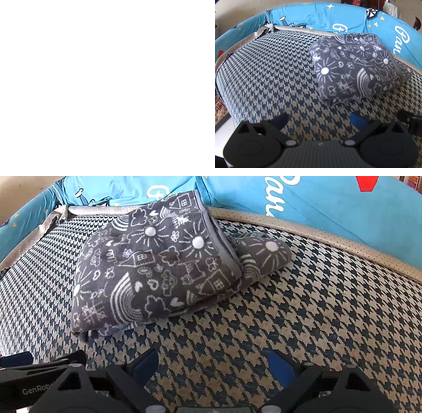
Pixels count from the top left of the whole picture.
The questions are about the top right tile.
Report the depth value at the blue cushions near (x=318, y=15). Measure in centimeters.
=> Depth: 43.7 centimeters.
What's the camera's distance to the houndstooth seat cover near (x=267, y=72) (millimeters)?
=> Close to 305 millimeters.
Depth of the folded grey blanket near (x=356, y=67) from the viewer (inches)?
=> Estimated at 8.1 inches.
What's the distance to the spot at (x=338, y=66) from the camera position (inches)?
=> It's 8.1 inches away.
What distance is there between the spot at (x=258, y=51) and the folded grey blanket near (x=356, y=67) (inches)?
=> The distance is about 17.9 inches.
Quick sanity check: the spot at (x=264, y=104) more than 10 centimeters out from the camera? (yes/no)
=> yes
